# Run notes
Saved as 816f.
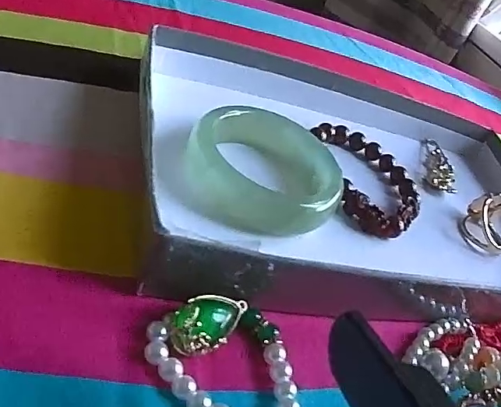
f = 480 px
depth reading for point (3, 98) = 8.4 inches
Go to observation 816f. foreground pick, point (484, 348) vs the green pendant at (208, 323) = the green pendant at (208, 323)
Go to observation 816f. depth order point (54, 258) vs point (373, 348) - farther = point (54, 258)
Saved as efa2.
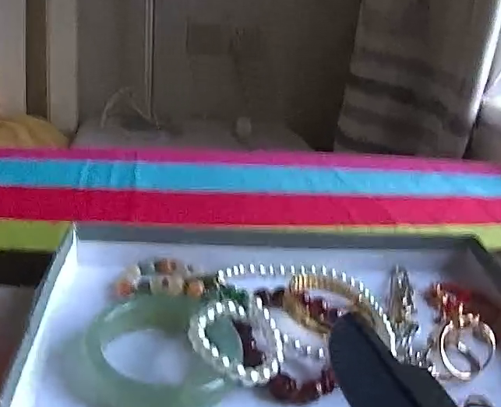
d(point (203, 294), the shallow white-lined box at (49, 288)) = 3.2 inches
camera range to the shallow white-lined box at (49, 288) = 9.0 inches
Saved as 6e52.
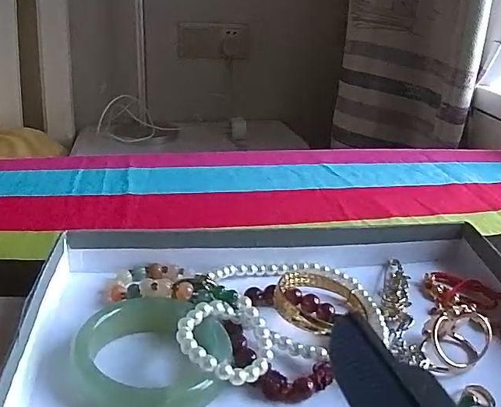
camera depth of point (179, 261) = 12.0 inches
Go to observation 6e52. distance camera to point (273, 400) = 8.5 inches
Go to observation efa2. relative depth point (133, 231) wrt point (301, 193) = -6.1 inches
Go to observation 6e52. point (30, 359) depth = 8.0 inches
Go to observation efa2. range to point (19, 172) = 16.5 inches
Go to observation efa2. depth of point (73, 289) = 10.5 inches
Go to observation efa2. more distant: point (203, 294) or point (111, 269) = point (111, 269)
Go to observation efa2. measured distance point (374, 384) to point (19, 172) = 16.3 inches
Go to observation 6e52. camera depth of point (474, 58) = 26.9 inches
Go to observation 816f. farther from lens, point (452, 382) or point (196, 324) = point (452, 382)
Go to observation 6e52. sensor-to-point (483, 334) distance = 10.5 inches
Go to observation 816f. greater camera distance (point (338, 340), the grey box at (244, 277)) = the grey box at (244, 277)
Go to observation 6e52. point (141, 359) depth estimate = 9.2 inches
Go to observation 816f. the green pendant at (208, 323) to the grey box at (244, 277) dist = 0.8 inches
